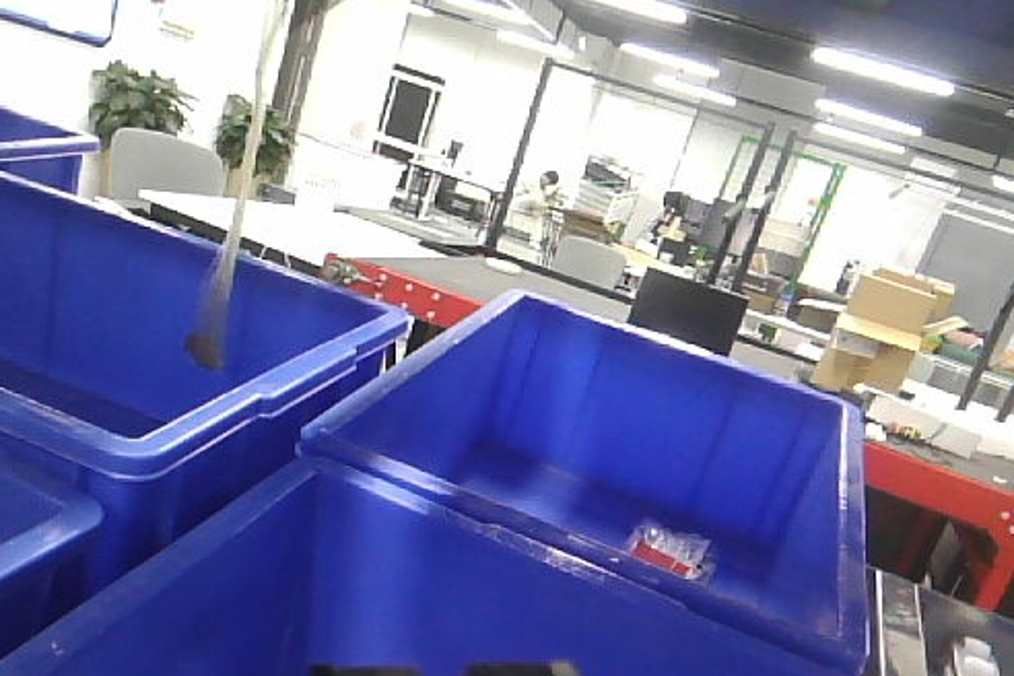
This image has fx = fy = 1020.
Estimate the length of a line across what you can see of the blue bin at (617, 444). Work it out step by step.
Actual size ≈ 34.8 cm
Opposite edges: (410, 359), (864, 545)
Size in pixels = √((864 - 410)² + (545 - 359)²) = 491 px
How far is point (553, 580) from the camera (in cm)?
56.7
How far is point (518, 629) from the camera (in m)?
0.58
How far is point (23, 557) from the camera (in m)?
0.42
